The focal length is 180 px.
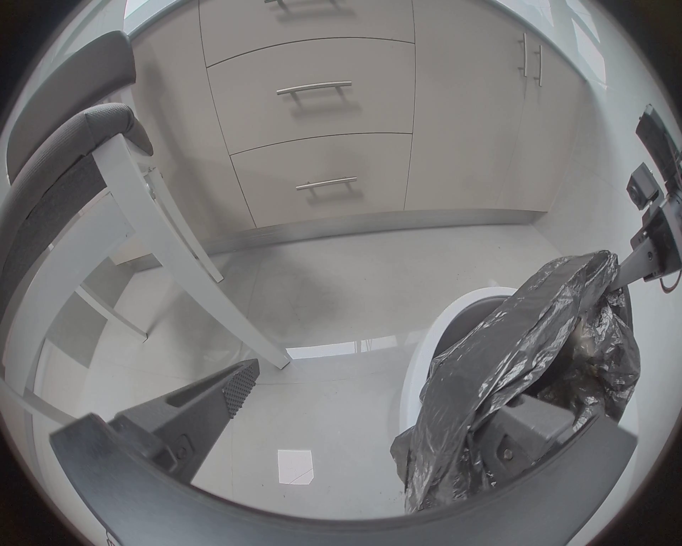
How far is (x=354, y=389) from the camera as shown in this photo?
315 millimetres

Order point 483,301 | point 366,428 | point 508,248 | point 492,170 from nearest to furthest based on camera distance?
point 483,301 < point 366,428 < point 492,170 < point 508,248

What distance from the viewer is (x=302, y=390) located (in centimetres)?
31.8

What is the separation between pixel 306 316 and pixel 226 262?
0.399m

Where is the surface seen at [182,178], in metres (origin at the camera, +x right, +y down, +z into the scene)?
(-0.432, -0.256, 0.369)

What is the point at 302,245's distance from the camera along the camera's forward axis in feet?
2.069

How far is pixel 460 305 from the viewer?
0.148m

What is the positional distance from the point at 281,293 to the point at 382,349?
0.299 m

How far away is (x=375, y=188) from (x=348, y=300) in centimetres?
31.1

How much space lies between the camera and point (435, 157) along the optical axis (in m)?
0.414

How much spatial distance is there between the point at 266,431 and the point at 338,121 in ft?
2.152

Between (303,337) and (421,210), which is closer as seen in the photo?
(303,337)

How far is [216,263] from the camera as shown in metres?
0.597

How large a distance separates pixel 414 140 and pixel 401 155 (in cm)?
5.1

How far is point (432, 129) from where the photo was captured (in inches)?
14.13

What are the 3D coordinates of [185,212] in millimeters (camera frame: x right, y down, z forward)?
(-474, -184, 440)

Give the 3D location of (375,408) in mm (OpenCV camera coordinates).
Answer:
(63, 249, 287)

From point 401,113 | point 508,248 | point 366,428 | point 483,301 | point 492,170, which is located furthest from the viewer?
point 508,248

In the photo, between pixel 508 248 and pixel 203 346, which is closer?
pixel 203 346

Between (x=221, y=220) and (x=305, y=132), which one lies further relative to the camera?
(x=221, y=220)

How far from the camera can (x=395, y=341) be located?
1.233 feet

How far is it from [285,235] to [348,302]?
33.7cm

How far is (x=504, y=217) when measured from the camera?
63.4cm
